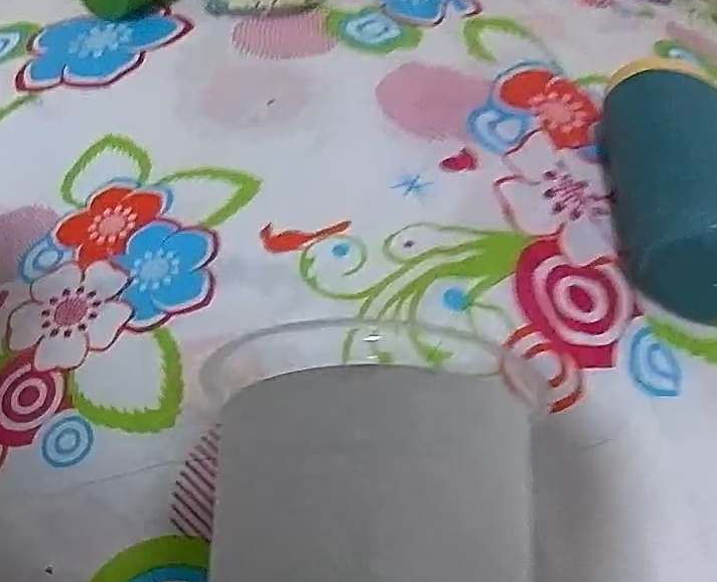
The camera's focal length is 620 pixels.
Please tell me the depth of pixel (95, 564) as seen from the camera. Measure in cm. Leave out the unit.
13.9
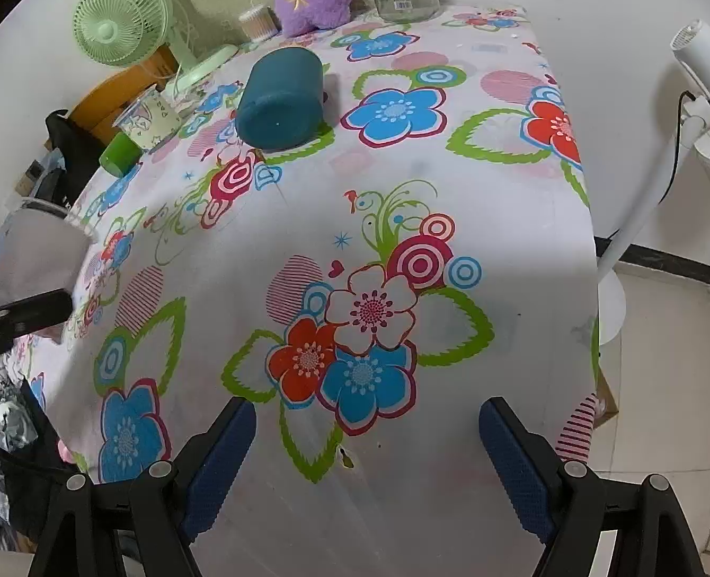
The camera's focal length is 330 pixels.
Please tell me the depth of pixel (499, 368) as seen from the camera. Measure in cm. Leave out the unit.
11.8
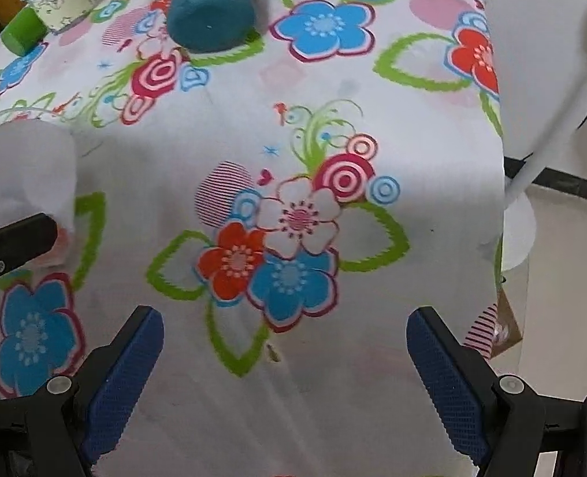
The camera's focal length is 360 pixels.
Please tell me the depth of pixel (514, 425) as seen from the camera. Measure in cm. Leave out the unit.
5.7
